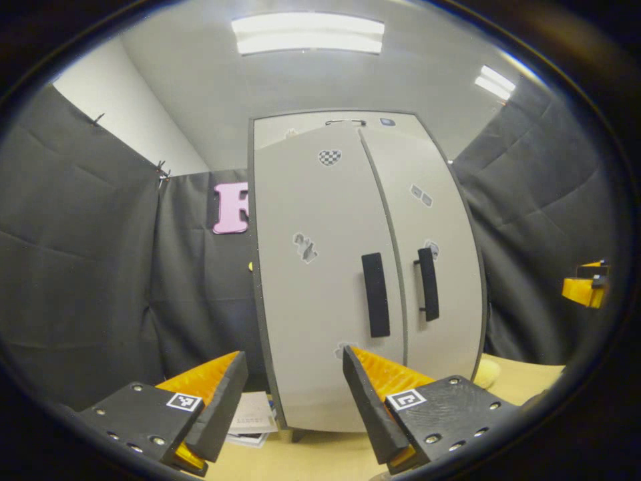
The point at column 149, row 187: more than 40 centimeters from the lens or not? yes
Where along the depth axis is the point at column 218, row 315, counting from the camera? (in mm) 828 millimeters
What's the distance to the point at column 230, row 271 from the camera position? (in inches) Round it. 36 inches
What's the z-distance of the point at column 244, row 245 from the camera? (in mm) 969 millimeters
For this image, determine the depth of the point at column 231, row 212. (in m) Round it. 1.04 meters
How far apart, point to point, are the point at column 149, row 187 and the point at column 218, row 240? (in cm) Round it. 59 centimeters
